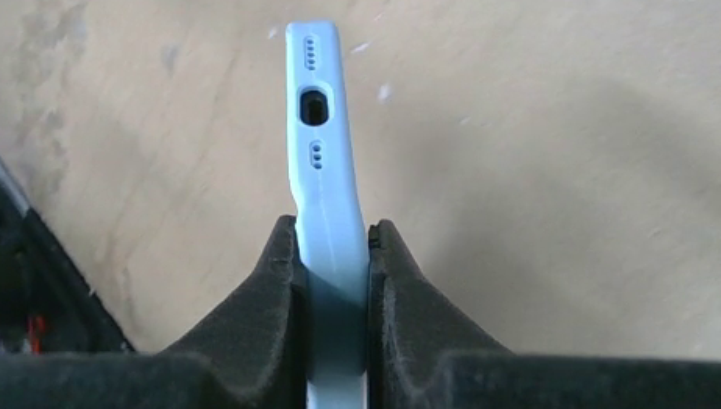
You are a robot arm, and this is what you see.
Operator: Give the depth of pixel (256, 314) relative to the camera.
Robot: 0.091 m, roughly.
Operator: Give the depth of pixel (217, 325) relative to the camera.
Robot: 0.088 m, roughly.
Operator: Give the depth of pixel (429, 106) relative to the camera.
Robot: 0.252 m, roughly.
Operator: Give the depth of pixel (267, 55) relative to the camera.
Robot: 0.309 m, roughly.
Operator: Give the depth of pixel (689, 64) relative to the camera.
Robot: 0.191 m, roughly.
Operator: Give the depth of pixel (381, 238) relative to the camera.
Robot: 0.129 m, roughly.
